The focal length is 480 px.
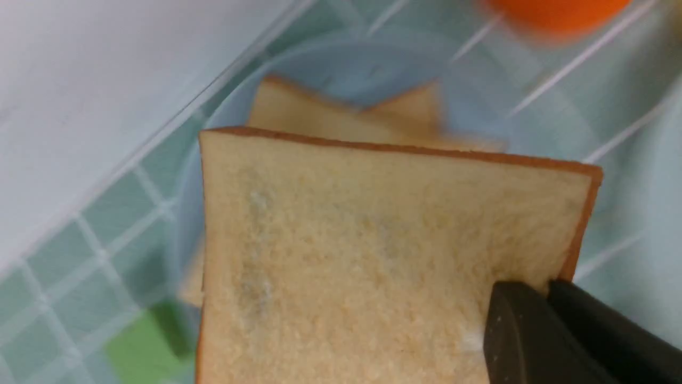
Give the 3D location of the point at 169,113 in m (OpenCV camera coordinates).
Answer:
(-0.103, -0.050, 0.285)

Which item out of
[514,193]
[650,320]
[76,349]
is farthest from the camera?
[76,349]

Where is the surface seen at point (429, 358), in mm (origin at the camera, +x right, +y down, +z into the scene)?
(20, 38, 114)

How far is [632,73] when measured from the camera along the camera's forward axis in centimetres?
22.0

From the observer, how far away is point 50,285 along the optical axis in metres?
0.31

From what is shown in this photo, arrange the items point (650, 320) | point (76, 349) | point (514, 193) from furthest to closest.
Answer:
point (76, 349), point (650, 320), point (514, 193)

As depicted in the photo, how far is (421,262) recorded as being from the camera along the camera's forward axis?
0.11m

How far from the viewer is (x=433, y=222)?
109 millimetres

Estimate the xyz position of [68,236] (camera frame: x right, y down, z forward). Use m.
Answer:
(-0.176, 0.024, 0.309)

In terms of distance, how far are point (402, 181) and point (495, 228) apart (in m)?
0.02

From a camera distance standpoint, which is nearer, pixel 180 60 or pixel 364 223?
pixel 364 223

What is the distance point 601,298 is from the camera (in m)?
0.22

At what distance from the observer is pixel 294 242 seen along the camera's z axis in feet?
0.39

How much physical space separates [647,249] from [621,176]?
3.5 centimetres

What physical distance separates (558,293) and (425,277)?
0.093 feet

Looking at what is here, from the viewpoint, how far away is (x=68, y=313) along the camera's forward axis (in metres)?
0.30

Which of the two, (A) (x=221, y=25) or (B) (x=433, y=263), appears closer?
(B) (x=433, y=263)

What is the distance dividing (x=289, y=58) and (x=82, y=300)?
19.8 centimetres

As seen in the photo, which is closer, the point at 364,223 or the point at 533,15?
the point at 364,223

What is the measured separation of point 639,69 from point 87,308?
0.33 m

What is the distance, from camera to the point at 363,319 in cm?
11.7

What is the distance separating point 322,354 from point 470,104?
0.16m

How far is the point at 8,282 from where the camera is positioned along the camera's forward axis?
1.047 ft
